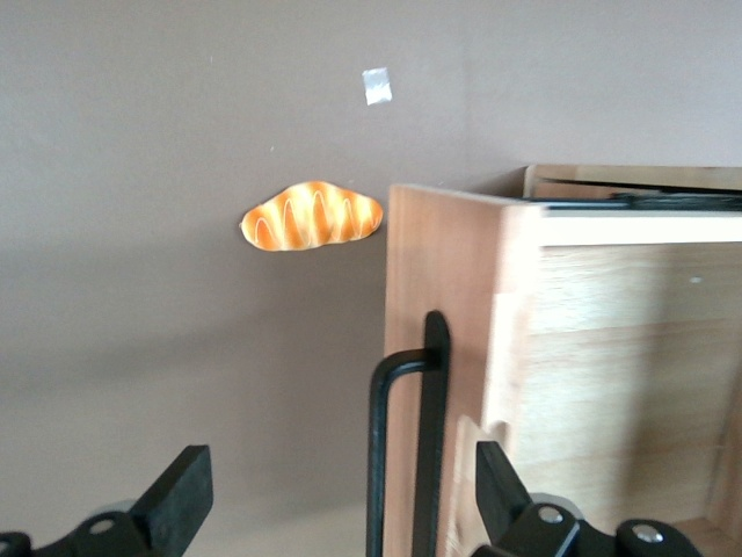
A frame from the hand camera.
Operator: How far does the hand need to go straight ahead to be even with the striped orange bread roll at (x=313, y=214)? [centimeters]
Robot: The fingertips would draw even with the striped orange bread roll at (x=313, y=214) after a forward move of 26.9 centimeters.
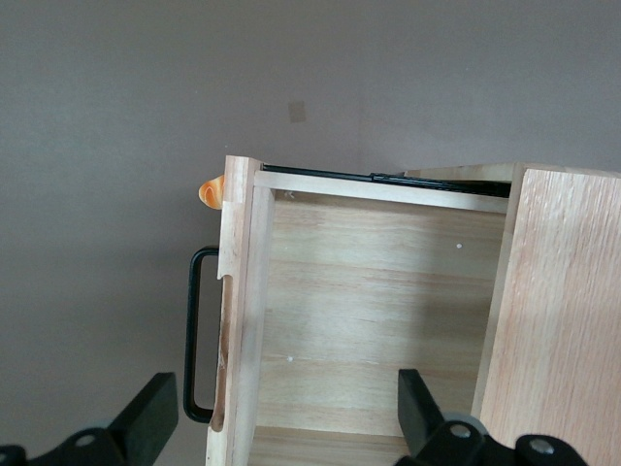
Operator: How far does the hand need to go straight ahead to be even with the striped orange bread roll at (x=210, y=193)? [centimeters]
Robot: The fingertips would draw even with the striped orange bread roll at (x=210, y=193) after a forward move of 40.2 centimeters.
